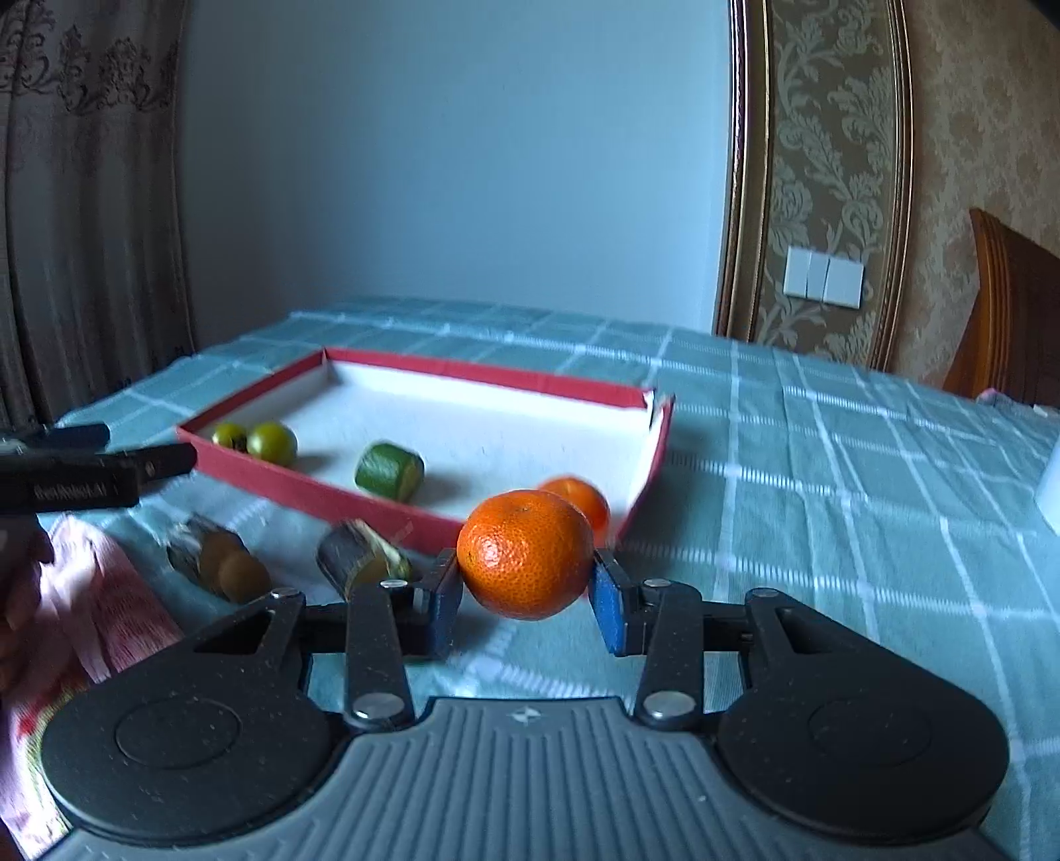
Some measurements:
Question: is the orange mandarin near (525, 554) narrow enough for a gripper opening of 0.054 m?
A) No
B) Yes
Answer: B) Yes

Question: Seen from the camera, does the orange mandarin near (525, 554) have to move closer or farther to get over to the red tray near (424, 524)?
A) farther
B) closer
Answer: A) farther

